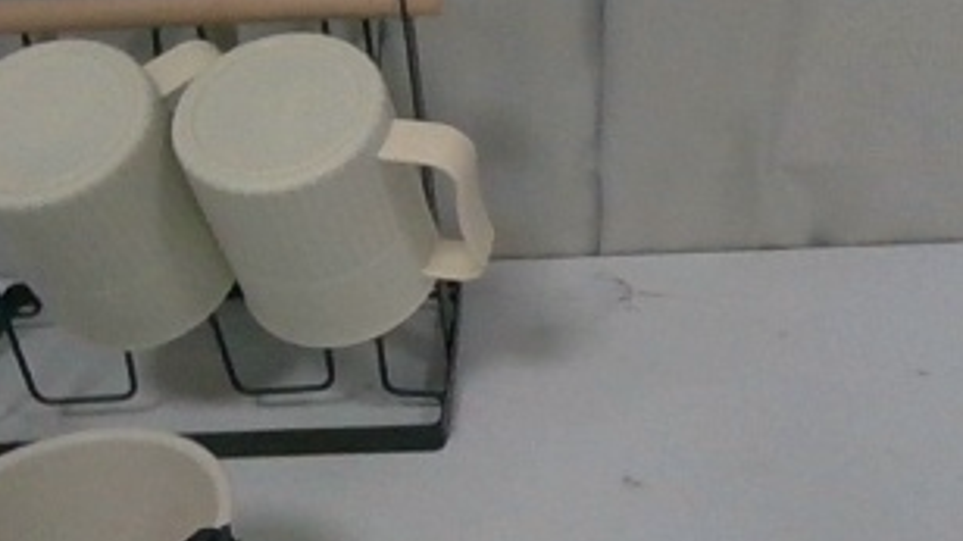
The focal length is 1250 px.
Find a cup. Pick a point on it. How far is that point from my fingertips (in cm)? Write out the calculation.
Where the fingertips would meet: pixel (694, 535), depth ≈ 10.0 cm
Cup: pixel (298, 154), depth ≈ 41.3 cm
Ahead = object depth − fingertip depth = 41.3 − 10.0 = 31.3 cm
Right of the fingertips ≈ -10.7 cm
Down from the fingertips ≈ -5.6 cm
Straight-line distance = √(ahead² + right² + down²) = √(31.3² + (-10.7)² + (-5.6)²) = 33.5 cm
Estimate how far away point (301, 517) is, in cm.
48.1
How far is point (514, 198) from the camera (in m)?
0.606
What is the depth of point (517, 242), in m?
0.624
